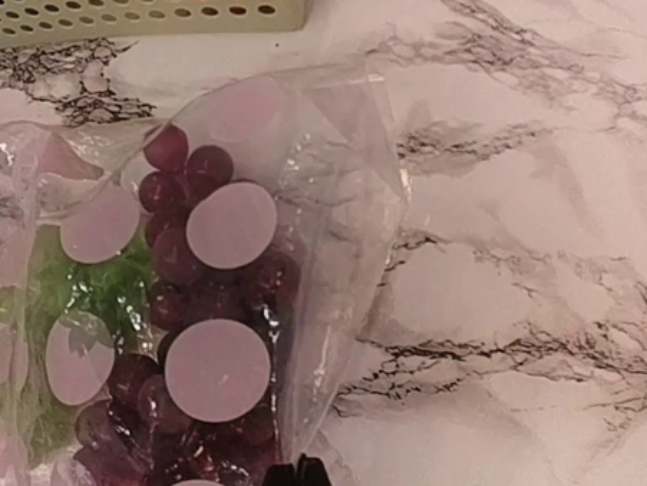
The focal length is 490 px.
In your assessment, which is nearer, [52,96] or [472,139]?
[472,139]

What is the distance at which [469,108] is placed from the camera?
230 mm

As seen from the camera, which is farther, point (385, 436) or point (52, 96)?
point (52, 96)

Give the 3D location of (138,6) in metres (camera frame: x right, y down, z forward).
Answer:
(-0.093, -0.122, 0.221)

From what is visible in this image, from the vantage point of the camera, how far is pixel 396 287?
215mm

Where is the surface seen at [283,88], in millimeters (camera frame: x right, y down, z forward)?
(-19, -77, 236)

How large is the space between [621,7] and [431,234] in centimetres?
19.1

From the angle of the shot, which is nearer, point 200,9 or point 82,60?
point 200,9

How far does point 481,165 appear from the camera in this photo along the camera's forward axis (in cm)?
22.4

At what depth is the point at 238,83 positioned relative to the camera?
9.45 inches

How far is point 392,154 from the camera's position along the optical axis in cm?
22.8

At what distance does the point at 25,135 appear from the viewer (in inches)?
9.74

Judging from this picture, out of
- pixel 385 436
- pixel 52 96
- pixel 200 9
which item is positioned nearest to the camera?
pixel 385 436

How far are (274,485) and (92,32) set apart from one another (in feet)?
0.87

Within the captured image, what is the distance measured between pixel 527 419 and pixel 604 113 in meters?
0.16

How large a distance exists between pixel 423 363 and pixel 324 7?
0.620 ft

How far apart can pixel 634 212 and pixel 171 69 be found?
0.828ft

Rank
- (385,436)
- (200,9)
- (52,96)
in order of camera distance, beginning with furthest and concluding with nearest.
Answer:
(52,96) → (200,9) → (385,436)

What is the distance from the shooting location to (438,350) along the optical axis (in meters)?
0.21

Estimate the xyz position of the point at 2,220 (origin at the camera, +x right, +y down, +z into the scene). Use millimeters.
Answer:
(-180, -12, 237)

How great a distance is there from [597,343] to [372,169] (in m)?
0.13

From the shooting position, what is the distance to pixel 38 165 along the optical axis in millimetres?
241

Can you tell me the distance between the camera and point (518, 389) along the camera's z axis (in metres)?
0.20
